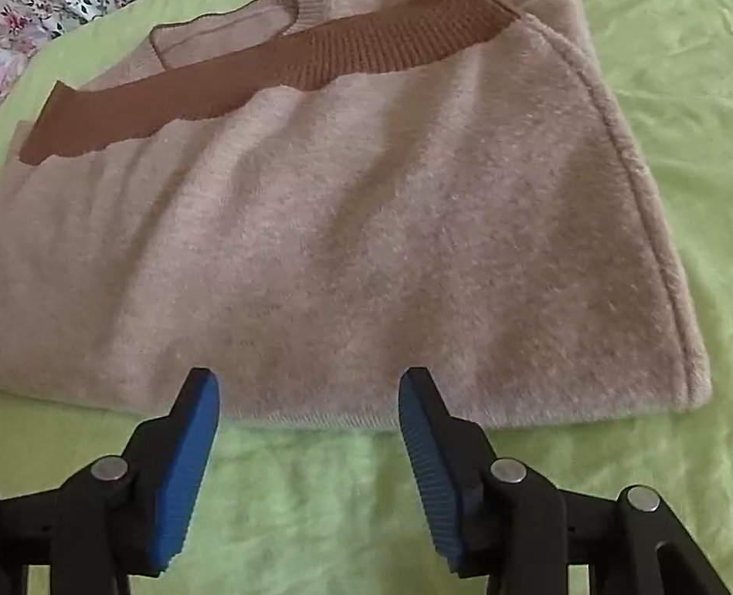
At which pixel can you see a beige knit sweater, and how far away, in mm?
[351, 243], 180 mm

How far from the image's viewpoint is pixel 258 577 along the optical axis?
13.8 centimetres

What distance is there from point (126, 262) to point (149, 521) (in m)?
0.17

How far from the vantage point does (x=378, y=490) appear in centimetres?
14.5

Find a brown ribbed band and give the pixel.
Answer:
(279, 80)

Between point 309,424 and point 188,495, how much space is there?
7.9 centimetres

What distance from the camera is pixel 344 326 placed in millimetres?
166

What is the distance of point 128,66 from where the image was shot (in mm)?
344

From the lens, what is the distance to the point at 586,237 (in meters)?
0.15

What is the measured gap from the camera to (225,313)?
0.18 meters

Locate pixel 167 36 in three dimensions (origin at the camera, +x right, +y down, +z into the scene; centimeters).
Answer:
(-16.9, -22.8, 34.0)

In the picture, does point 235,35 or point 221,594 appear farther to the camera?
point 235,35

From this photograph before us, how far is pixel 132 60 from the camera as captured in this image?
1.135 ft

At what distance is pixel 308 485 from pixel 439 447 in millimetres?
80

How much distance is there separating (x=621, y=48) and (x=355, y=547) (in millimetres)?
267

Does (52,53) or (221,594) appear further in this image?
(52,53)

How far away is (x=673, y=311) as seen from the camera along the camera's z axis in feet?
0.40

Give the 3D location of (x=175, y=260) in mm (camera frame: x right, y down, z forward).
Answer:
(-84, -16, 197)

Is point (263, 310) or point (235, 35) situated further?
point (235, 35)
